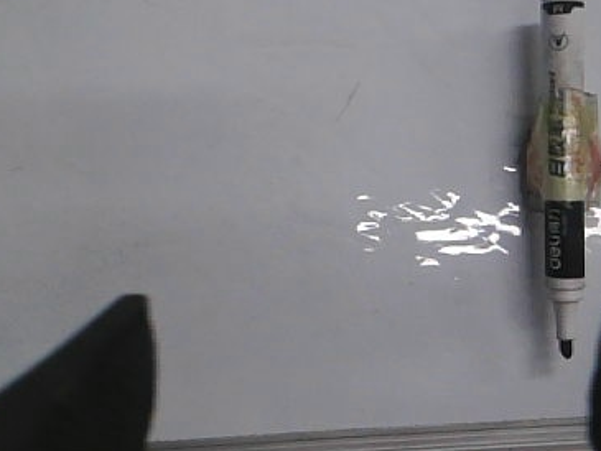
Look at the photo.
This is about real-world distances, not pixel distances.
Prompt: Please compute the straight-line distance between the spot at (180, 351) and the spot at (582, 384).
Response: 15.3 cm

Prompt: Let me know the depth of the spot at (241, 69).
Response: 30.8 cm

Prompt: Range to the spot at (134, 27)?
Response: 30.8 cm

